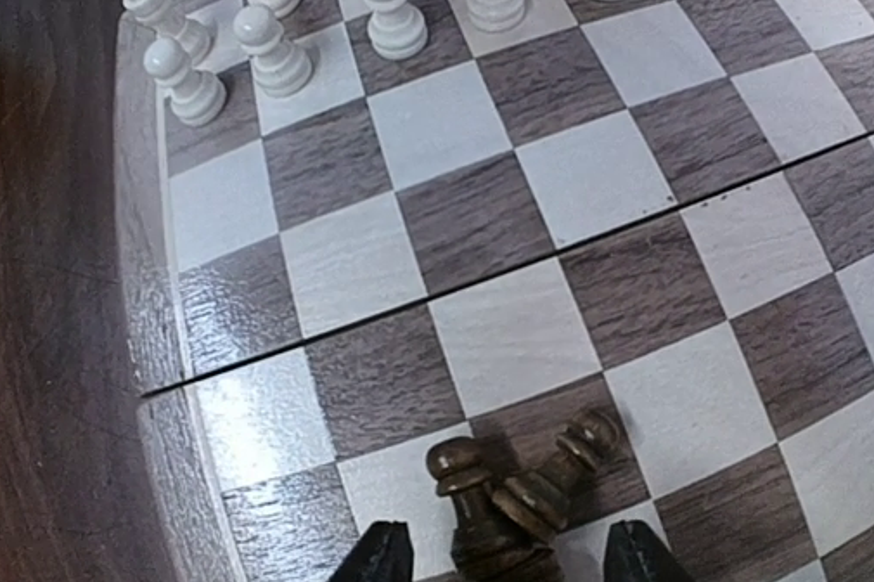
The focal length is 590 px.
the checkered board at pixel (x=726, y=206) left/right from fingers ... 52 mm to the right.
offset to the dark pawn at pixel (x=533, y=497), gripper frame ... 5 mm to the right, 2 mm up, 11 mm forward.
tool-frame up/down offset to the checkered board ... 41 mm up.
